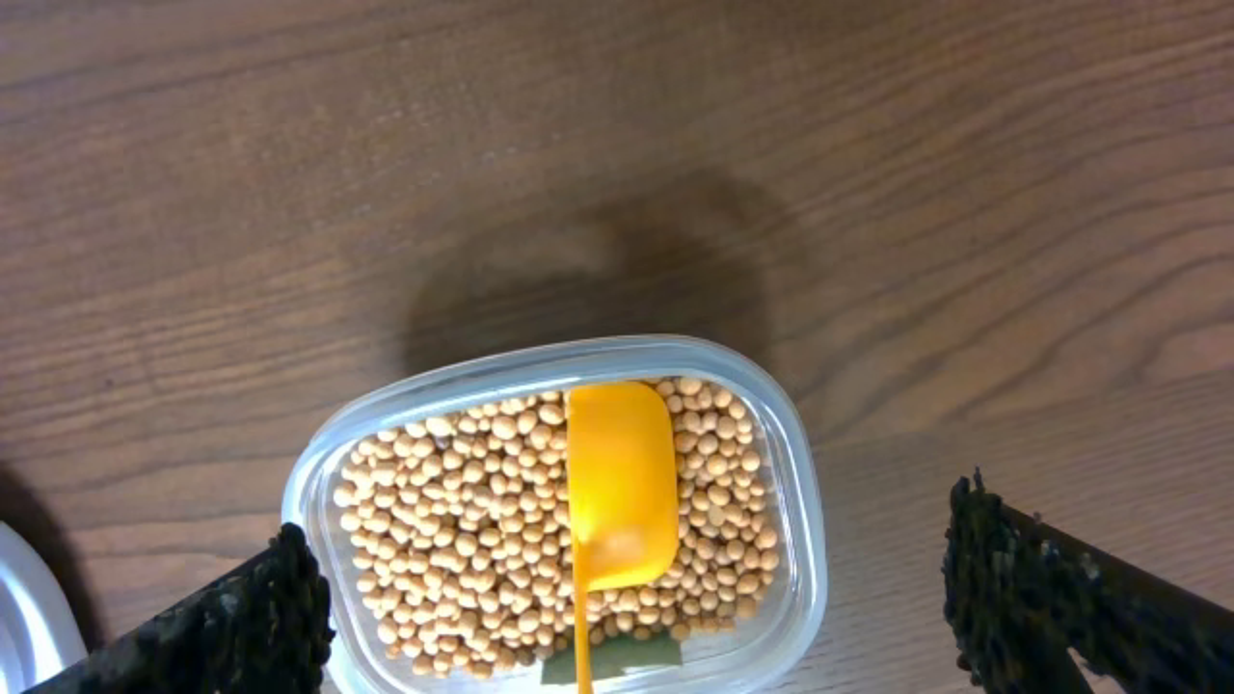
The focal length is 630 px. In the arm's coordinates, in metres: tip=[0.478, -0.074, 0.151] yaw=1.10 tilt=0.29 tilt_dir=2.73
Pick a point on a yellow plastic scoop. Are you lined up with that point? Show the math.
Yellow plastic scoop: pixel (619, 452)
Where the gripper would land: (618, 419)
Offset right in the image ≈ 0.000 m
Offset up in the image ≈ -0.009 m
Image right, in the arm's axes = (cos(yaw), sin(yaw)) = (cos(1.10), sin(1.10)) = (0.454, 0.891)
Image up, in the arm's axes = (-sin(yaw), cos(yaw)) = (-0.891, 0.454)
Move = offset right · image right + offset up · image up = 0.000 · (0.454, 0.891) + (-0.009) · (-0.891, 0.454) = (0.008, -0.004) m
Goal = tip + move = (0.478, -0.074) + (0.008, -0.004) = (0.486, -0.078) m
Length of the move = √(0.008² + (-0.004)²) = 0.009 m
Lined up (within 0.02 m)? 0.009 < 0.02, so yes
